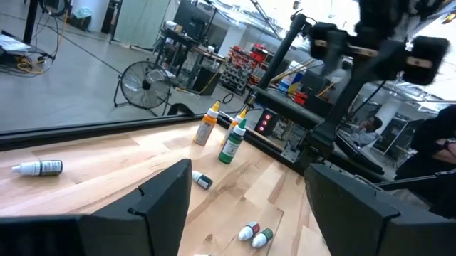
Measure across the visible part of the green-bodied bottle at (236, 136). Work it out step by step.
Actual span: about 12.3 cm
Edge pixels: (223, 162), (245, 119)
Span in the image = sqrt((245 - 223)^2 + (162 - 119)^2) = 48 px
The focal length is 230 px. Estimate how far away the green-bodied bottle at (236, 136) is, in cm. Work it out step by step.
Depth = focal length * actual span / span in the image = 230 * 12.3 / 48 = 58.9 cm
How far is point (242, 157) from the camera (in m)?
0.695
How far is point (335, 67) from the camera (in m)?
0.348
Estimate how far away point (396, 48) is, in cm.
30.8
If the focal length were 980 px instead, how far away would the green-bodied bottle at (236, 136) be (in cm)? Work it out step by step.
Depth = focal length * actual span / span in the image = 980 * 12.3 / 48 = 251.1 cm
